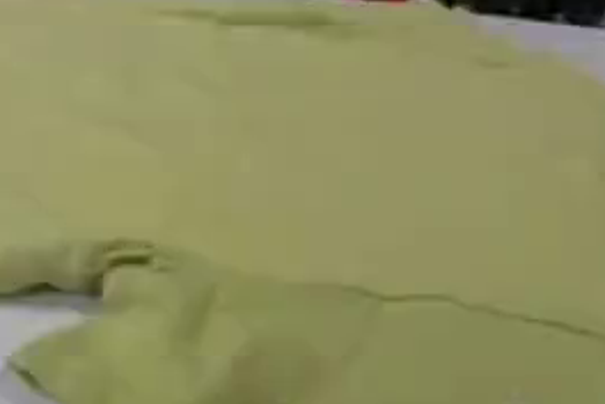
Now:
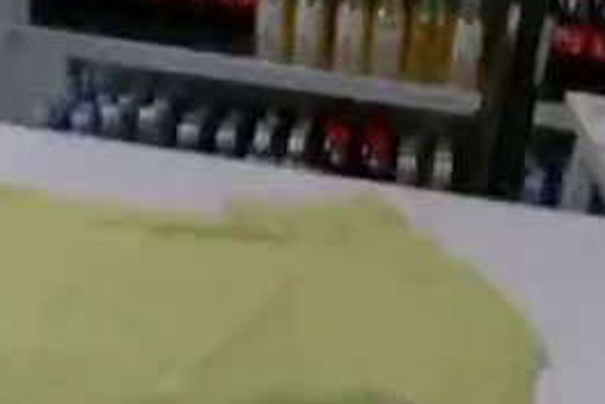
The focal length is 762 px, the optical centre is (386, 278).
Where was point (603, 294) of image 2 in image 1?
out of view
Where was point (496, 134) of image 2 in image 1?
out of view
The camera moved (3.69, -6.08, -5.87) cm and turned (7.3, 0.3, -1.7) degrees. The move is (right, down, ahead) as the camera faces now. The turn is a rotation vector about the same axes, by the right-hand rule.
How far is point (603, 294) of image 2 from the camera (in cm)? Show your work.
Match in image 1: out of view, so can't triangulate
Estimated depth ~ 60.1 cm
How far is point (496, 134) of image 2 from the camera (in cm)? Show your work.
Match in image 1: out of view, so can't triangulate
Estimated depth ~ 135.0 cm
